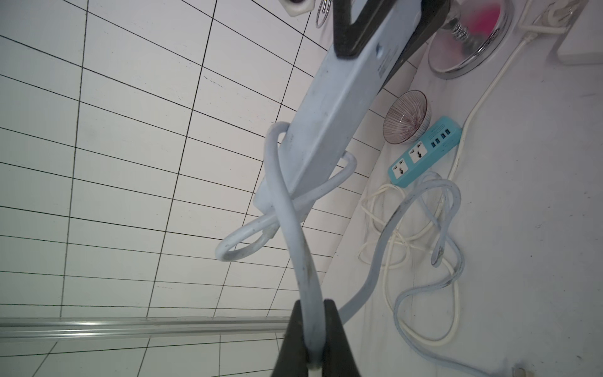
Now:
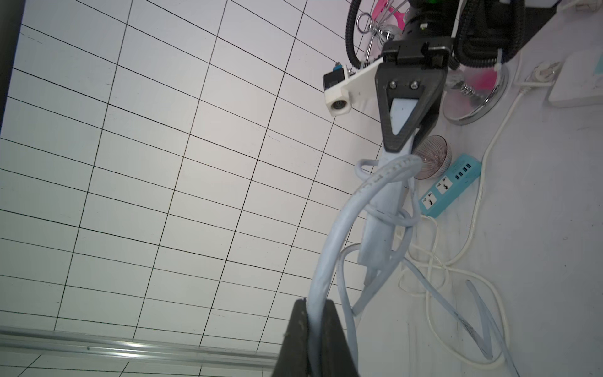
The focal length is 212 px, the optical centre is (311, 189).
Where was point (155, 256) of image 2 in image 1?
[67, 229]
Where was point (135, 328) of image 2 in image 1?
[60, 307]
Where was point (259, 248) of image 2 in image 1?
[206, 218]
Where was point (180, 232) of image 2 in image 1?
[96, 201]
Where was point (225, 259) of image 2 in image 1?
[164, 230]
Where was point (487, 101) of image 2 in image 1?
[481, 49]
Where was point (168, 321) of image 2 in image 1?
[102, 297]
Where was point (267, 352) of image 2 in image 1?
[225, 317]
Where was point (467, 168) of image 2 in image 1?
[446, 134]
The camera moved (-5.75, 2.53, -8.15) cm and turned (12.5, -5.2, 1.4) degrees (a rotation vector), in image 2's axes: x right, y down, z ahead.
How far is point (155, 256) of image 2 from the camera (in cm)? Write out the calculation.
In image 1: (67, 229)
Lens distortion: small
Corrected for the turn = (67, 229) rotated by (-12.5, 5.2, -1.4) degrees = (95, 279)
Parallax in x = 95 - 155 = -60 px
Pixels from centre = 95 - 311 = -216 px
Depth = (focal length * move right - pixels from centre * move ahead) / parallax = (212 * (-5.75) - (-216) * (-8.15)) / (-60) = (-1219 - 1760.4) / (-60) = -2979.4 / (-60) = 49.7 cm
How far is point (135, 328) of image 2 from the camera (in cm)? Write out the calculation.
In image 1: (60, 307)
Lens distortion: small, but non-square pixels can throw off triangulation
Depth by eye ≈ 51.3 cm
